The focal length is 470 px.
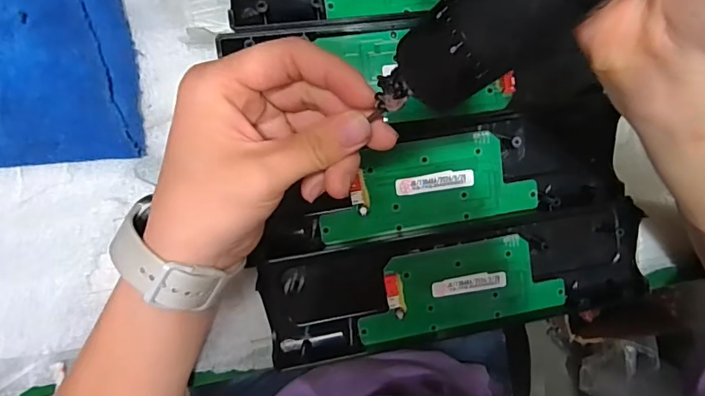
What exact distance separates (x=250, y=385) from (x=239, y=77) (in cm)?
36.9

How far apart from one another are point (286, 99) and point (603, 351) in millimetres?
1076

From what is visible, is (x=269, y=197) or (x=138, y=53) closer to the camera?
(x=269, y=197)

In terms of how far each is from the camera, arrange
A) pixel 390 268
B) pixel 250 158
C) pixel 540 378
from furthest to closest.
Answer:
pixel 540 378 > pixel 390 268 > pixel 250 158

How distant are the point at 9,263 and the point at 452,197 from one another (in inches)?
10.58

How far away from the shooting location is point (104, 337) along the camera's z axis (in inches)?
9.68

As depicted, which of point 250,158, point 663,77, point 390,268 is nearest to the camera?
point 663,77

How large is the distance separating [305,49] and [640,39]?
129mm

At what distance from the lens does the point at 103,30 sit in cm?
29.1

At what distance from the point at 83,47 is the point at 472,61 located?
23.7cm

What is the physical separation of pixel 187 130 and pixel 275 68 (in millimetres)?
46

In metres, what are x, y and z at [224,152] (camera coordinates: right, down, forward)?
(-0.053, -0.018, 0.207)

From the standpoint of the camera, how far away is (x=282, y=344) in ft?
0.985

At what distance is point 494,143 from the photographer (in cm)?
28.5

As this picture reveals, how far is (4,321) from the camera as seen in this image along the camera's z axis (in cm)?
30.2

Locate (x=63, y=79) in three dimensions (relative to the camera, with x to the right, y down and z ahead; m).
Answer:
(-0.162, -0.066, 0.293)

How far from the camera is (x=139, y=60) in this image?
29.7 centimetres

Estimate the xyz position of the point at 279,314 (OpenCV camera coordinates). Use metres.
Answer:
(-0.045, 0.074, 0.301)

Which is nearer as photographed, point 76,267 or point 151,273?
point 151,273

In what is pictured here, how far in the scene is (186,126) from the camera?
215 millimetres

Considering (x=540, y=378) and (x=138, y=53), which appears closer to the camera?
(x=138, y=53)

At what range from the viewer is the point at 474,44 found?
0.502ft

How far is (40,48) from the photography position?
0.293 metres
